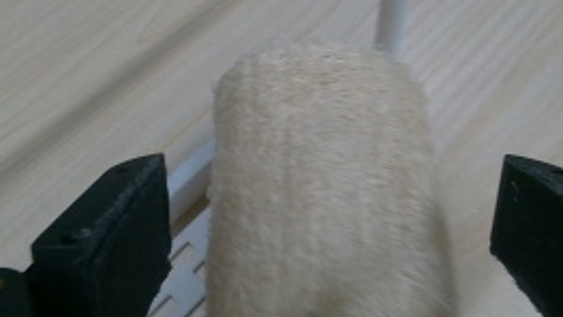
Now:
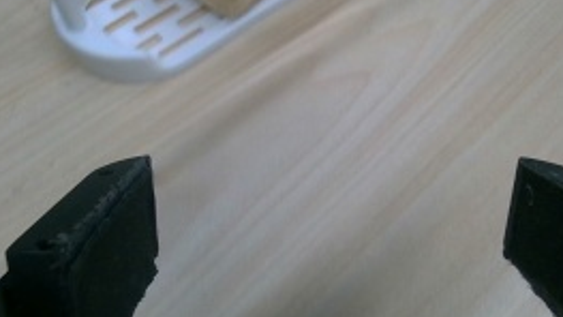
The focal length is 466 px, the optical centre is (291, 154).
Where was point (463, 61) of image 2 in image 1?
out of view
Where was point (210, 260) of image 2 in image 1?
out of view
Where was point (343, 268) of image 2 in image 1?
out of view
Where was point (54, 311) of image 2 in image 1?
on the gripper
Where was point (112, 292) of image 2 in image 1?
on the gripper
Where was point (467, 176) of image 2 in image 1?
out of view
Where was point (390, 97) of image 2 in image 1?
out of view
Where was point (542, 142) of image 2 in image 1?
out of view
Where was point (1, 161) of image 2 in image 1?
out of view
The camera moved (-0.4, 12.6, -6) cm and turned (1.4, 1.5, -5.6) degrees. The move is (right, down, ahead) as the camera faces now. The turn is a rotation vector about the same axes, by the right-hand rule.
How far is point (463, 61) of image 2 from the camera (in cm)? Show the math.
Match in image 1: out of view, so can't triangulate
Depth ≈ 19.2 cm
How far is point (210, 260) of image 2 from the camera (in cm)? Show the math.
Match in image 1: out of view, so can't triangulate
Depth ≈ 15.2 cm
